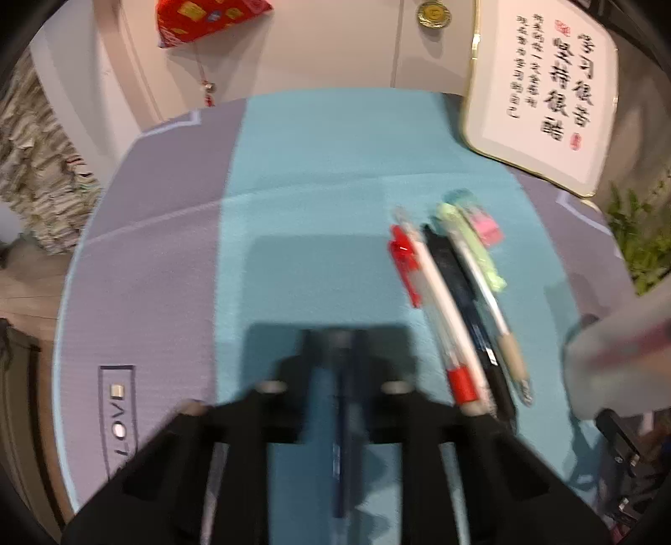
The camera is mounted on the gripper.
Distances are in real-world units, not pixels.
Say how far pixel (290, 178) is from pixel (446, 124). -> 181 mm
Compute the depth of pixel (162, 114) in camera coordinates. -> 395 mm
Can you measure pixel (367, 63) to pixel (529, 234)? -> 446 mm
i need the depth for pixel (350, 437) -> 106 mm
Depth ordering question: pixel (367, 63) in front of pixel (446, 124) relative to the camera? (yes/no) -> No
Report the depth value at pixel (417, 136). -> 208 mm
